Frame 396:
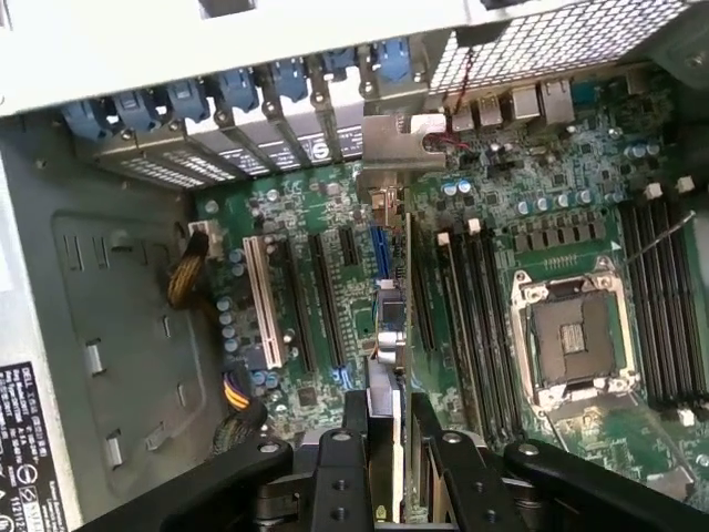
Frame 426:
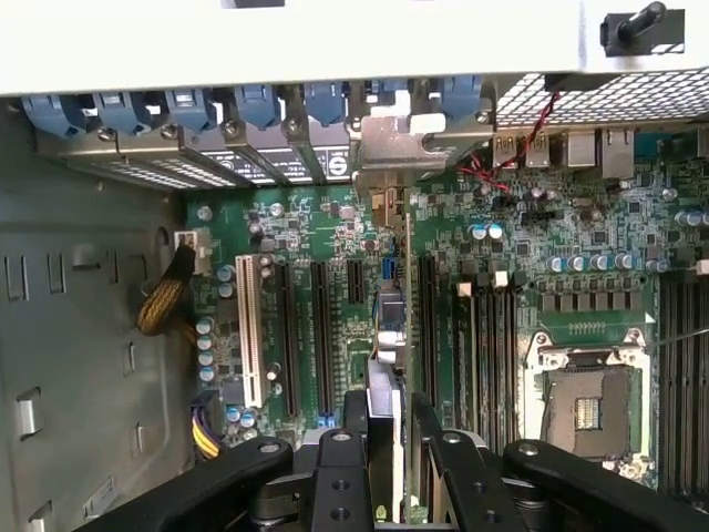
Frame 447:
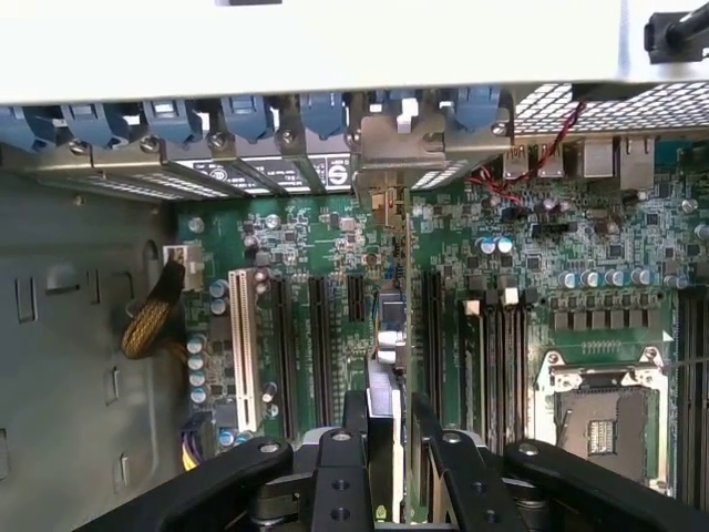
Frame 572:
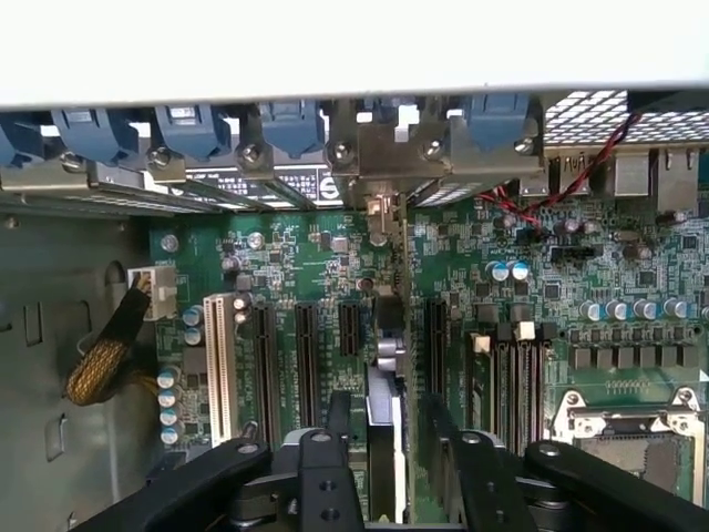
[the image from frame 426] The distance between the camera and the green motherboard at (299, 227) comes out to twenty-five centimetres.
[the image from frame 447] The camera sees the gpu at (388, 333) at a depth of fifteen centimetres.
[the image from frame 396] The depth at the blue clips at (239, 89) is sixteen centimetres.
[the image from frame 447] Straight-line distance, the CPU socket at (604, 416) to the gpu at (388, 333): seventeen centimetres.
